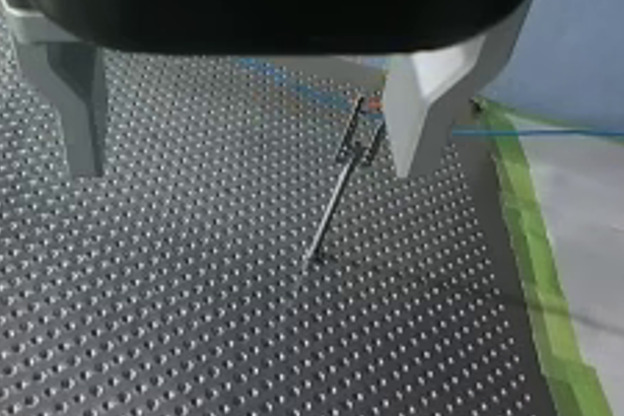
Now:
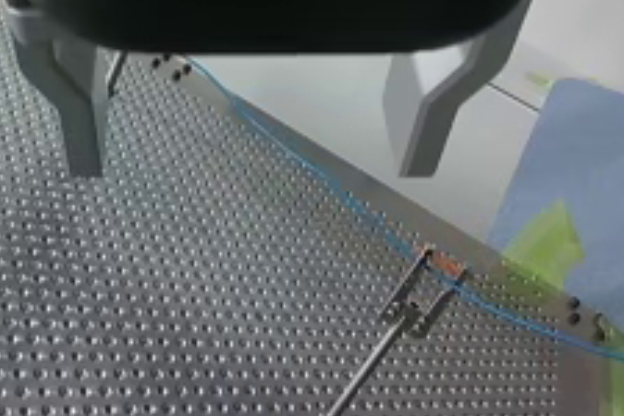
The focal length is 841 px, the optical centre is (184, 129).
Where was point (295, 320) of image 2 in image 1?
[255, 183]
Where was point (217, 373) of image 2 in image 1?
[218, 247]
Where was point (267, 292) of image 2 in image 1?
[225, 169]
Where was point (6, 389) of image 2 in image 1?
[73, 322]
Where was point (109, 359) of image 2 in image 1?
[136, 269]
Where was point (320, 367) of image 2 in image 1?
[289, 213]
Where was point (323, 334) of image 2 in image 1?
[280, 186]
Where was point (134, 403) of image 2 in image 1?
[170, 295]
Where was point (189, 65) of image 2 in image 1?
out of view
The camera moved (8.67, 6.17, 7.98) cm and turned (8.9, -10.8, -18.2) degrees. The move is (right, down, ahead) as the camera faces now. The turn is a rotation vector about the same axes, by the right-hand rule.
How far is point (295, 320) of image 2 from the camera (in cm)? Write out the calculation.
Match in image 1: (255, 183)
Lens distortion: small
Without the rotation = (255, 183) rotated by (-8.9, 10.8, 18.2) degrees = (377, 366)
Shift in x = 377 - 295 = 82 px
Pixels from centre = 377 - 184 = 193 px
Depth = (focal length · move right - pixels from centre · move ahead) / shift = (841 · 8.67 - 193 · 7.98) / 82 = (7291.47 - 1540.14) / 82 = 5751.33 / 82 = 70.1 cm
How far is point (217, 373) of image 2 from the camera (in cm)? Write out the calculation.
Match in image 1: (218, 247)
Lens distortion: small
Without the rotation = (218, 247) rotated by (-8.9, 10.8, 18.2) degrees = (319, 418)
Shift in x = 319 - 217 = 102 px
Pixels from centre = 319 - 184 = 135 px
Depth = (focal length · move right - pixels from centre · move ahead) / shift = (841 · 8.67 - 135 · 7.98) / 102 = (7291.47 - 1077.3) / 102 = 6214.17 / 102 = 60.9 cm
